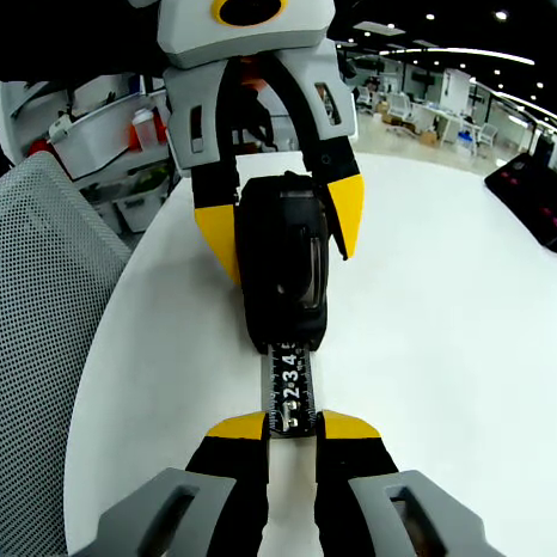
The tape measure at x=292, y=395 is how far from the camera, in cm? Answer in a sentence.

The camera is 12.2 cm from the tape measure at x=292, y=395.

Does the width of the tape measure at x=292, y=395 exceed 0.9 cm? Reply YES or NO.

YES

